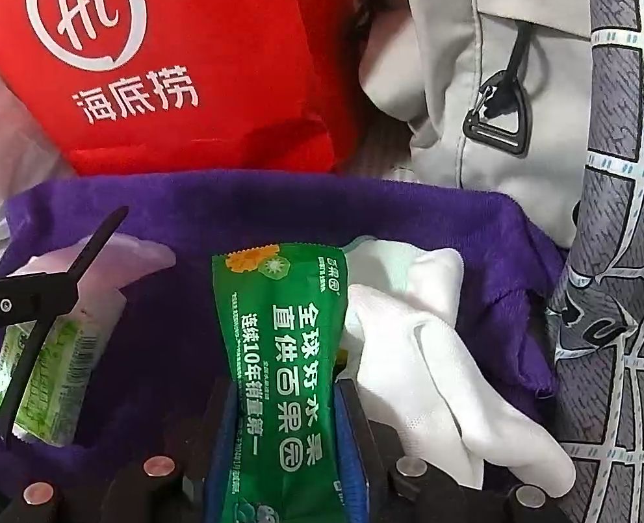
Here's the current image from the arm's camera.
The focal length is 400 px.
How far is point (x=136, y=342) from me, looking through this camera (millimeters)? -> I'd estimate 205 mm.
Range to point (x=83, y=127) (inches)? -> Its depth is about 9.1 in.
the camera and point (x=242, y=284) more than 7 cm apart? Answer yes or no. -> yes
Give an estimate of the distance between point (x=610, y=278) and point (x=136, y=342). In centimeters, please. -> Around 23.2 cm.
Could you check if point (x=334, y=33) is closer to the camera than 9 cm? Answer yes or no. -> no
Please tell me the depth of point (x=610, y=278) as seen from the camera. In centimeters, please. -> I'd estimate 12.0 cm.
